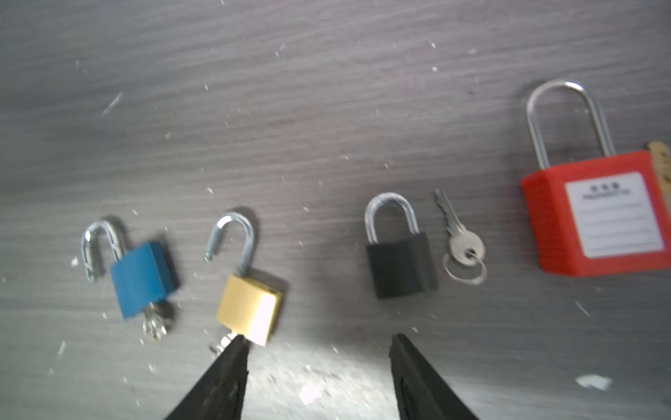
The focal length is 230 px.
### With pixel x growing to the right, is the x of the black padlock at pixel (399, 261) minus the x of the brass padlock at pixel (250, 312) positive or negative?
positive

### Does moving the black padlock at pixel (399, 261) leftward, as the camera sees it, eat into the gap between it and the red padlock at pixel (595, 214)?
no

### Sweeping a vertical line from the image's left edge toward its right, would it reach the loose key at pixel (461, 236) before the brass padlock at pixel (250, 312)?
no

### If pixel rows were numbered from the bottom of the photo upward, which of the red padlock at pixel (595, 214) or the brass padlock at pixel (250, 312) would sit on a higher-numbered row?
the red padlock

